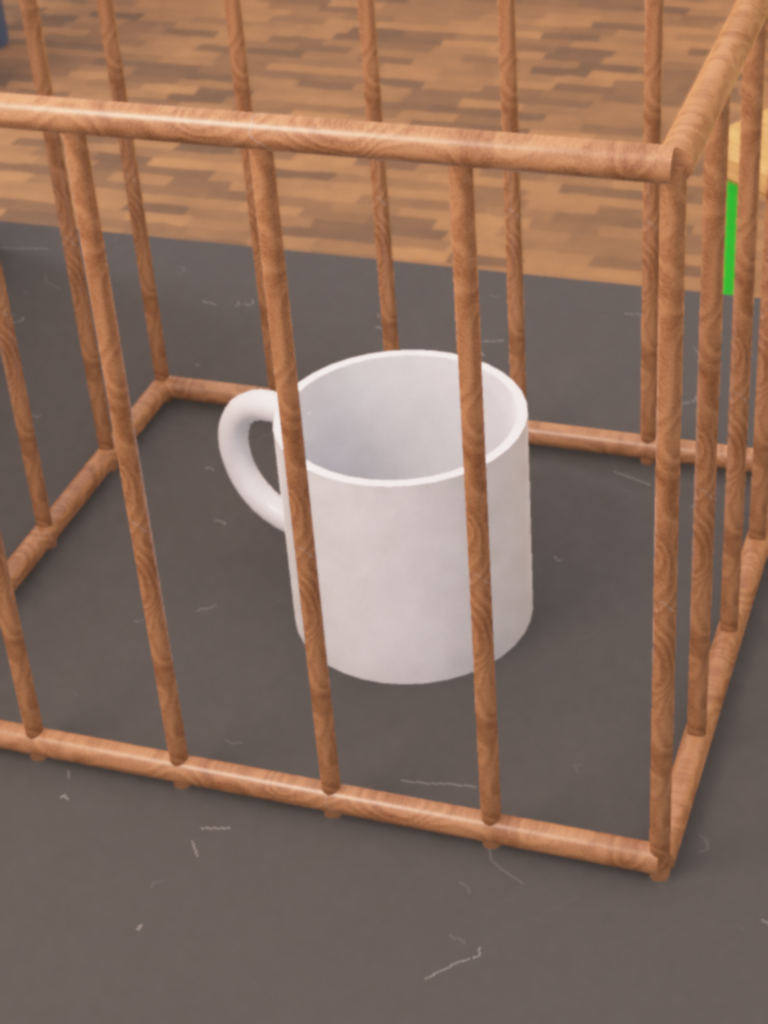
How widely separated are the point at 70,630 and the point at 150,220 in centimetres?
211.8

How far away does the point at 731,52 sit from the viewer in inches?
18.06

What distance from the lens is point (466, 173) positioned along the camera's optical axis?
435mm

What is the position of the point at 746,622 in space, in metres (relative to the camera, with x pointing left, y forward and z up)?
(-0.115, 0.620, -0.035)

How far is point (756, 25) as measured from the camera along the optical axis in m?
0.477

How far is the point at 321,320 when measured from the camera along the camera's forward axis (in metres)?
0.811

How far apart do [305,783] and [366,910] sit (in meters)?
0.046

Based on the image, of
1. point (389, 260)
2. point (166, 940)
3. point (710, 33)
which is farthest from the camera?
point (710, 33)

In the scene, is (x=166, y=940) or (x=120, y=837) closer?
(x=166, y=940)

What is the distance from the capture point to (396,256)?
2.572m

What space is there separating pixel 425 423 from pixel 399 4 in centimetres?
280.8

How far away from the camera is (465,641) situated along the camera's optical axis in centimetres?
61.0

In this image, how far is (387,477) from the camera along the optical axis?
26.01 inches

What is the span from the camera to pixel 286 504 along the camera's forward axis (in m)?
0.607

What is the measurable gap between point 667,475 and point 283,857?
0.172m

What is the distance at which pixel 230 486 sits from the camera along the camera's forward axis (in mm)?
714

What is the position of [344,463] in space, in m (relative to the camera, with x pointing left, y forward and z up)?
(0.013, 0.651, 0.016)

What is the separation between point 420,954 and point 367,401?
0.643 feet

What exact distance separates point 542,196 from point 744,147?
2.201m

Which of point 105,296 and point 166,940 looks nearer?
point 105,296

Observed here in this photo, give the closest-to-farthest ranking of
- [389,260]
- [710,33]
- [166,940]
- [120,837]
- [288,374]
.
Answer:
[288,374], [166,940], [120,837], [389,260], [710,33]

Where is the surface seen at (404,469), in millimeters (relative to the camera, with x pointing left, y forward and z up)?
(-7, 660, 14)
